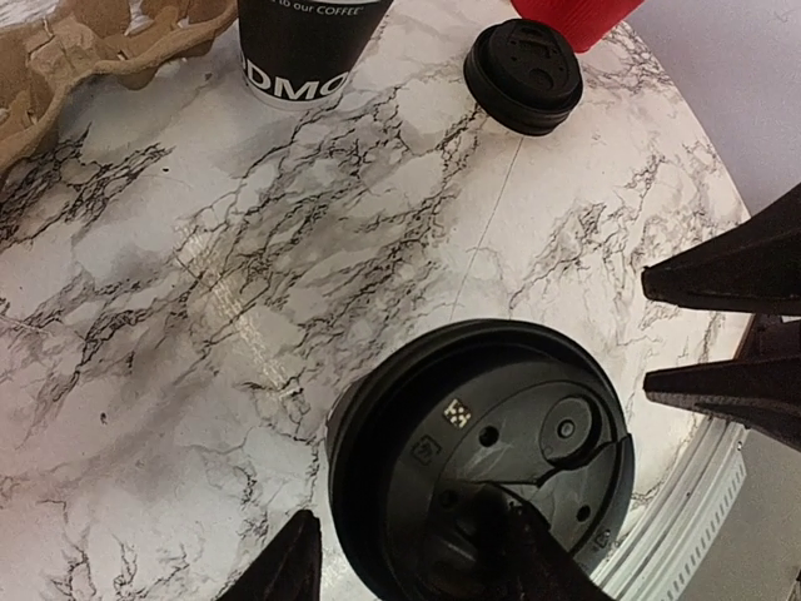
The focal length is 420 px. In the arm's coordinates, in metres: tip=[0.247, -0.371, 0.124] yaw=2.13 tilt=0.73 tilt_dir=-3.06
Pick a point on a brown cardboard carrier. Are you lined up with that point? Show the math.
Brown cardboard carrier: pixel (81, 40)
Going straight down, the gripper lands at: (412, 528)
Gap right in the image ~ -0.152 m
Gap up in the image ~ 0.202 m
Image right, in the arm's axes = (cos(yaw), sin(yaw)) = (cos(2.13), sin(2.13)) = (-0.531, 0.848)
Image up, in the arm's axes = (-sin(yaw), cos(yaw)) = (-0.848, -0.531)
Move = gap right * image right + gap up * image up = -0.152 * (-0.531, 0.848) + 0.202 * (-0.848, -0.531) = (-0.091, -0.236) m
Goal = tip + move = (0.247, -0.371) + (-0.091, -0.236) = (0.156, -0.607) m
Length of the move = sqrt((-0.091)**2 + (-0.236)**2) = 0.253 m
Lined up (within 0.02 m)? 0.253 >= 0.02, so no
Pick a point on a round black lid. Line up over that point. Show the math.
Round black lid: pixel (521, 65)
Going straight down, the gripper lands at: (412, 528)
Gap right in the image ~ 0.117 m
Gap up in the image ~ 0.247 m
Image right, in the arm's axes = (cos(yaw), sin(yaw)) = (cos(2.13), sin(2.13)) = (-0.531, 0.848)
Image up, in the arm's axes = (-sin(yaw), cos(yaw)) = (-0.848, -0.531)
Move = gap right * image right + gap up * image up = 0.117 * (-0.531, 0.848) + 0.247 * (-0.848, -0.531) = (-0.272, -0.032) m
Goal = tip + move = (0.247, -0.371) + (-0.272, -0.032) = (-0.025, -0.403) m
Length of the move = sqrt((-0.272)**2 + (-0.032)**2) = 0.274 m
Lined up to begin with (within 0.02 m)? 0.274 >= 0.02, so no
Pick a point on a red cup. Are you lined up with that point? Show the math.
Red cup: pixel (582, 21)
Going straight down, the gripper lands at: (412, 528)
Gap right in the image ~ 0.206 m
Gap up in the image ~ 0.348 m
Image right, in the arm's axes = (cos(yaw), sin(yaw)) = (cos(2.13), sin(2.13)) = (-0.531, 0.848)
Image up, in the arm's axes = (-sin(yaw), cos(yaw)) = (-0.848, -0.531)
Move = gap right * image right + gap up * image up = 0.206 * (-0.531, 0.848) + 0.348 * (-0.848, -0.531) = (-0.404, -0.010) m
Goal = tip + move = (0.247, -0.371) + (-0.404, -0.010) = (-0.157, -0.381) m
Length of the move = sqrt((-0.404)**2 + (-0.010)**2) = 0.404 m
Lined up (within 0.02 m)? 0.404 >= 0.02, so no
